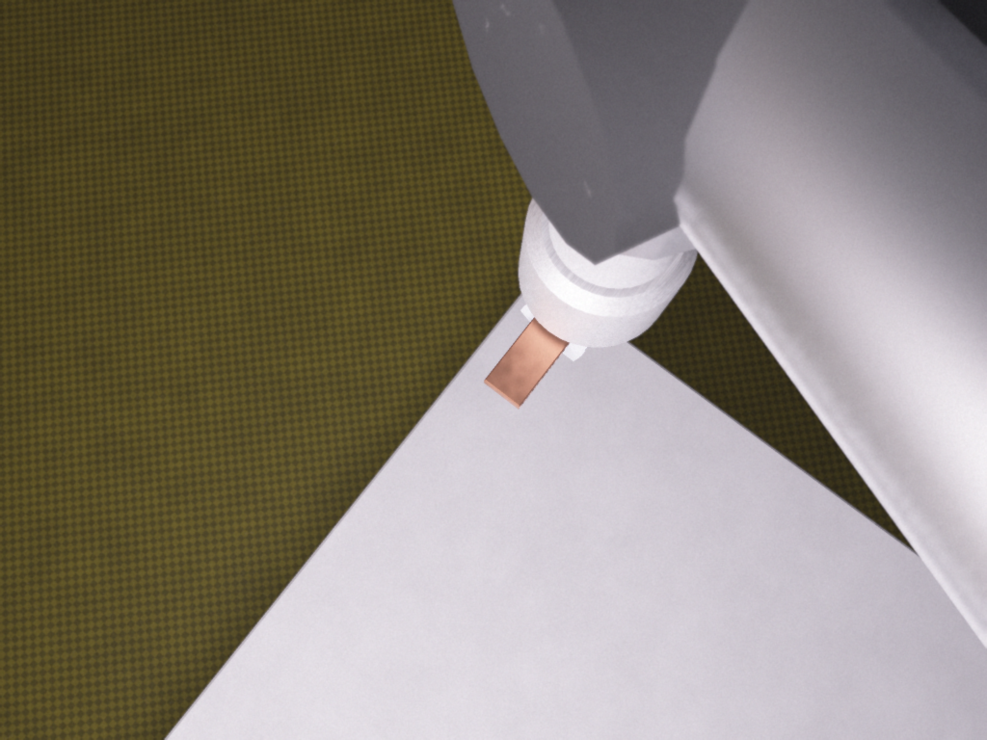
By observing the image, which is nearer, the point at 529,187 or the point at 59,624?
the point at 529,187

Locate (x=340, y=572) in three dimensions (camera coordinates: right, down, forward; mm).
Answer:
(-115, 153, 739)

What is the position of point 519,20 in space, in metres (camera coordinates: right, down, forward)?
(0.004, -0.060, 0.168)

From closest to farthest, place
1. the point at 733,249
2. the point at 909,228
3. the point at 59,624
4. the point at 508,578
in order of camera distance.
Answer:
the point at 909,228, the point at 733,249, the point at 508,578, the point at 59,624

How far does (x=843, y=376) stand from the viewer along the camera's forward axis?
0.466 feet

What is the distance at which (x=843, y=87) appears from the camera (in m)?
0.14

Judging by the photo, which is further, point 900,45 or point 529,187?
point 529,187

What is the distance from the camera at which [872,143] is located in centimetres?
13.8

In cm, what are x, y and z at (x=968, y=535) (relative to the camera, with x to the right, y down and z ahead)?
(6.3, 2.2, 12.9)

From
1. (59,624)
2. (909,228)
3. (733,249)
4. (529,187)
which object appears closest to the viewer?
(909,228)

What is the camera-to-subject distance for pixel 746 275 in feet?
0.51

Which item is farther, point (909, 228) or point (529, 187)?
point (529, 187)

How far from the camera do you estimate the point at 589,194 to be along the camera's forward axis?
0.572 feet

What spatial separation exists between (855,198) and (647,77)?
3.7 centimetres

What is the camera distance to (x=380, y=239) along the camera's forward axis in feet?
5.36

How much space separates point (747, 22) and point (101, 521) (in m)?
1.54

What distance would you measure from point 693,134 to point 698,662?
25.05 inches

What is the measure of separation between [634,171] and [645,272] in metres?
0.13

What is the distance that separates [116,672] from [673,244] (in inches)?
57.49

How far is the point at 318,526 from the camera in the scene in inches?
60.14

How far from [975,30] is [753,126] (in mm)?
52

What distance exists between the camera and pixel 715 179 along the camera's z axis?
155mm

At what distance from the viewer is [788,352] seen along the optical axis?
0.15m
